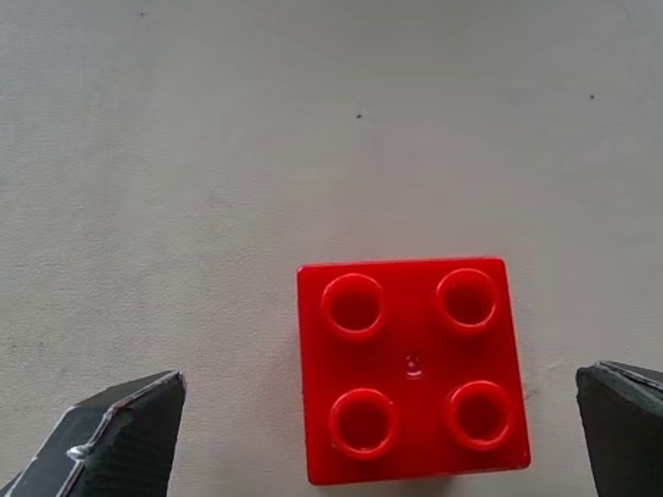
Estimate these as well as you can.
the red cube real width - 4 cm.
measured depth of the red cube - 9 cm.
